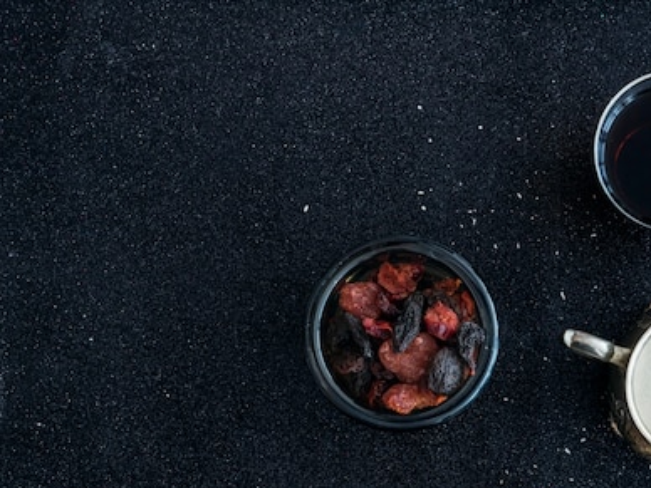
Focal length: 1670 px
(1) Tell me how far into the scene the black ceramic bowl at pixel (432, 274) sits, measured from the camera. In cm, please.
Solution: 80.4 centimetres
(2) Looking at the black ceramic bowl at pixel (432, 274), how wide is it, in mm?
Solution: 91 millimetres
